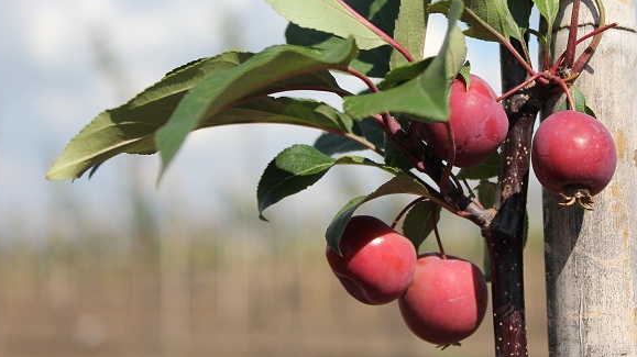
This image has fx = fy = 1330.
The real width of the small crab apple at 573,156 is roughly 3.0 cm.
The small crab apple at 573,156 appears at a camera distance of 46.3 cm.
